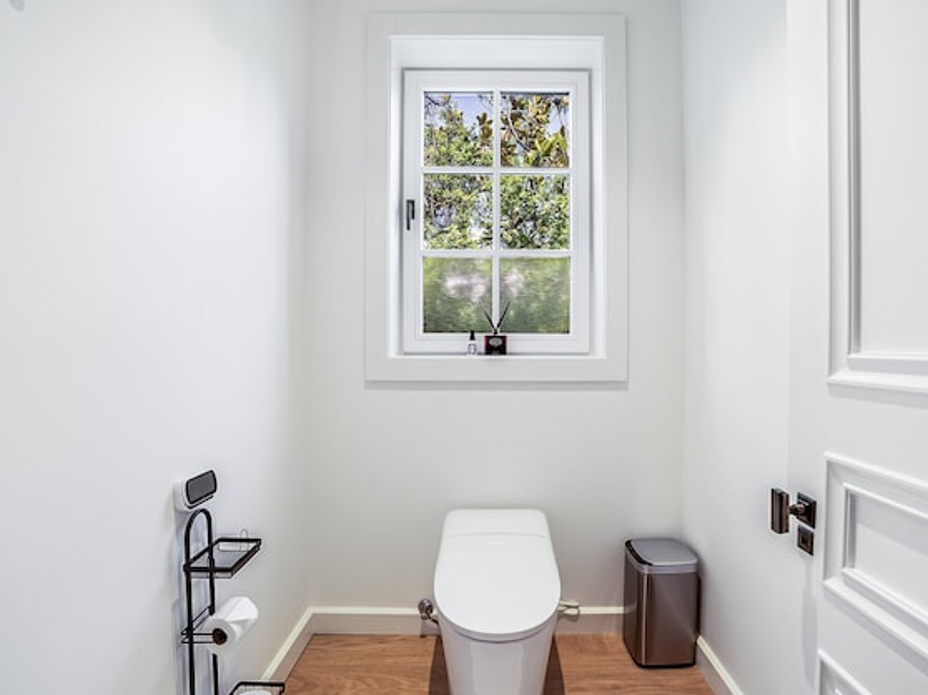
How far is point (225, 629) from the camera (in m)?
1.04
